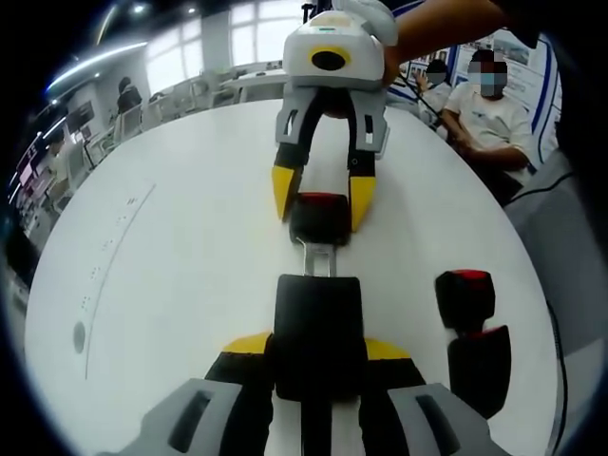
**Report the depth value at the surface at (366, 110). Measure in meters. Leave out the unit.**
0.143

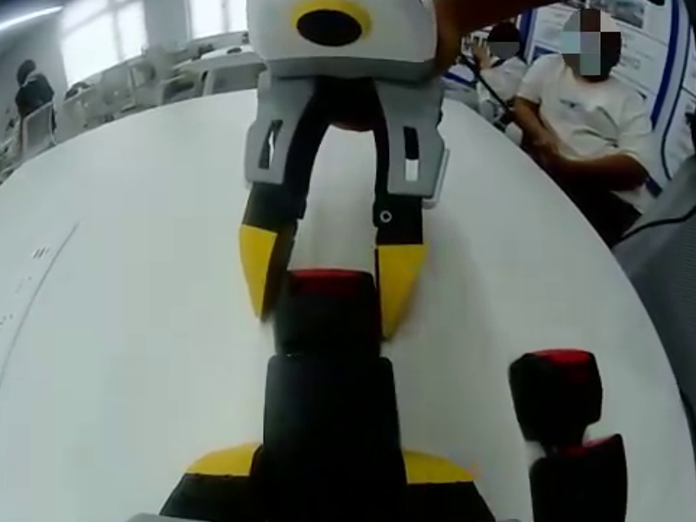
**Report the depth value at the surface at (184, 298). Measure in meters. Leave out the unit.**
0.168

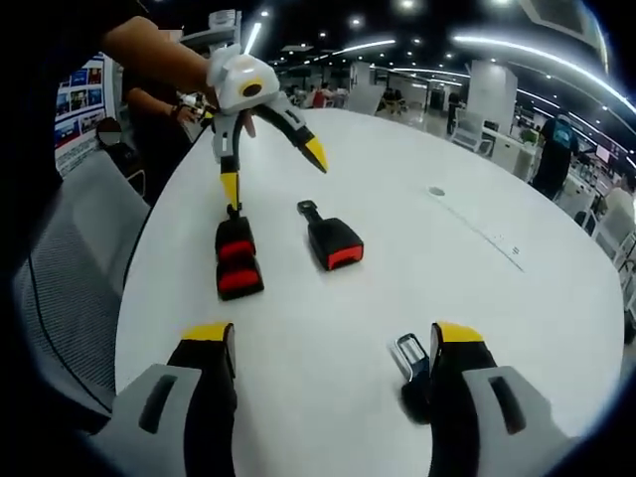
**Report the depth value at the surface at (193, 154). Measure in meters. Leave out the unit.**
0.707

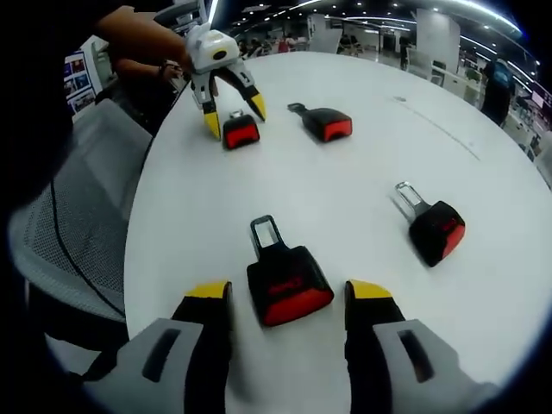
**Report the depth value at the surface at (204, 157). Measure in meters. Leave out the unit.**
0.256

